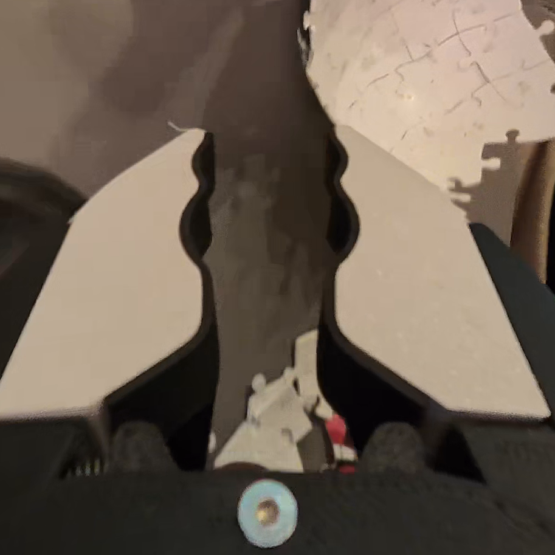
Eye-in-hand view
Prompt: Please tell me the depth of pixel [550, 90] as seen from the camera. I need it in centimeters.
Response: Approximately 18.4 cm

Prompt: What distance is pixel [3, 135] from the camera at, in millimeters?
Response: Approximately 151 mm

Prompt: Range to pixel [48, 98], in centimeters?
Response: Approximately 15.5 cm

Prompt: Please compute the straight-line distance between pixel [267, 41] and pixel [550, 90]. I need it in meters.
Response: Approximately 0.115 m

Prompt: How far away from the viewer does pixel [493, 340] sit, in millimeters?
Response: Approximately 75 mm

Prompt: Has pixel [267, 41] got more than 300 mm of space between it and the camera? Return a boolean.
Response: False

